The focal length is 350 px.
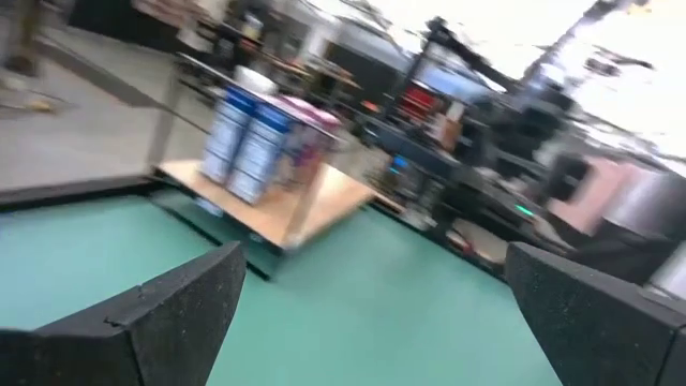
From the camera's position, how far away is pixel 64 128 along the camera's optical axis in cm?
213.0

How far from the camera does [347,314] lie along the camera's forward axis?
39.5 centimetres

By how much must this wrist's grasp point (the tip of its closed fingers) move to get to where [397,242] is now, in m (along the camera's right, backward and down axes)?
(0.086, -0.547, 0.068)

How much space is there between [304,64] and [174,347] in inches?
170.00

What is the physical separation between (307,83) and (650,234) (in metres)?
3.895

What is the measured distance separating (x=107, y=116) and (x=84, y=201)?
2708mm

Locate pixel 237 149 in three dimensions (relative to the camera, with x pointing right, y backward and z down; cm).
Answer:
(-13.2, -42.3, -5.7)

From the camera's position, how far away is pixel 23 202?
0.317 metres

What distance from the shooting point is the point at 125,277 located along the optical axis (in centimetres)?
29.7

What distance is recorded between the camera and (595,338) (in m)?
0.073

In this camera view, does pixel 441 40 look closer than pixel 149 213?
No

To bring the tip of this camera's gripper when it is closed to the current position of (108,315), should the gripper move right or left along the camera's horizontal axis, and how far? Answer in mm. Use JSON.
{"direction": "left", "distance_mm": 53}

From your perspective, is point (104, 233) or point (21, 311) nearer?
point (21, 311)

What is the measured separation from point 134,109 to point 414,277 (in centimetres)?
311.2

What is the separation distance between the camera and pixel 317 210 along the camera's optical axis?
1.677ft

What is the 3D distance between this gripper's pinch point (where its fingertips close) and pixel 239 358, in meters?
0.224

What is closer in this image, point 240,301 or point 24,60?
point 240,301

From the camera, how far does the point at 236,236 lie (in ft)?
1.376

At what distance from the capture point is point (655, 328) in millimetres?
61

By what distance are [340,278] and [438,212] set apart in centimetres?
36.6

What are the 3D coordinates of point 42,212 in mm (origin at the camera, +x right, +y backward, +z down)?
(-279, -316, 15)

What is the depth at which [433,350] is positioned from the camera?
0.405m

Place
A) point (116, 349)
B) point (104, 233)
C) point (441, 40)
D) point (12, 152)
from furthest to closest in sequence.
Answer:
point (12, 152) > point (441, 40) > point (104, 233) > point (116, 349)

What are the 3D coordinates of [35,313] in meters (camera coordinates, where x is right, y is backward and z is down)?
(-0.214, -0.237, 0.081)

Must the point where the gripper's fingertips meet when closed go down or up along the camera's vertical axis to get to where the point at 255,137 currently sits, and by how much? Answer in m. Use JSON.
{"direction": "up", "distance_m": 0.088}

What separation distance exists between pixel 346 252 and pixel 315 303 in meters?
0.155

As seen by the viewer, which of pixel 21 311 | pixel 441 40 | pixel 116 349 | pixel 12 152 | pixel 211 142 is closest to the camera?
pixel 116 349
